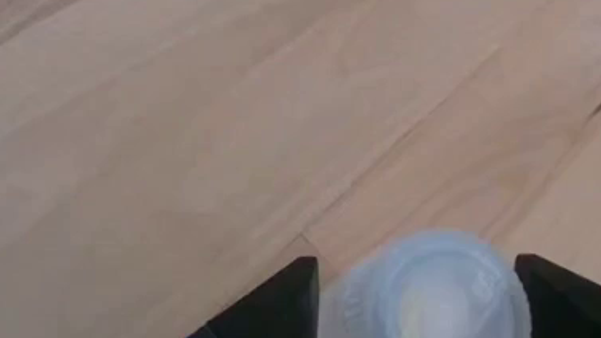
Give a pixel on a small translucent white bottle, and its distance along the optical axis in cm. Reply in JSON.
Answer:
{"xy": [420, 318], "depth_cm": 8.7}

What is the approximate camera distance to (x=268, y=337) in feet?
0.237

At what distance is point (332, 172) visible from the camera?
157 mm

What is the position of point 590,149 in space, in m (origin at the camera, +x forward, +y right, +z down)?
(0.173, 0.104, -0.007)

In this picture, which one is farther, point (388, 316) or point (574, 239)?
point (574, 239)

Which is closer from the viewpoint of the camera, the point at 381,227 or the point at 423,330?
the point at 423,330

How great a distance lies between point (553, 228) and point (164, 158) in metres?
0.123

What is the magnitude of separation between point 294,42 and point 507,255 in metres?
0.097

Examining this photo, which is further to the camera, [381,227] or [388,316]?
[381,227]

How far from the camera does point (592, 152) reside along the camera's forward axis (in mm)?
172

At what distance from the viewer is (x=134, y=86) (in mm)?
159

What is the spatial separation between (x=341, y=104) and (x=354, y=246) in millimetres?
46

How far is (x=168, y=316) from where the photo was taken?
0.138 m

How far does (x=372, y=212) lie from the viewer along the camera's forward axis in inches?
6.07

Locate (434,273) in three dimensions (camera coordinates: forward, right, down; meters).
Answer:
(0.090, 0.024, 0.019)

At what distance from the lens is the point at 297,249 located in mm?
148

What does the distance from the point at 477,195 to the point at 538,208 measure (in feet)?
0.073

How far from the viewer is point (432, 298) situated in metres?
0.088
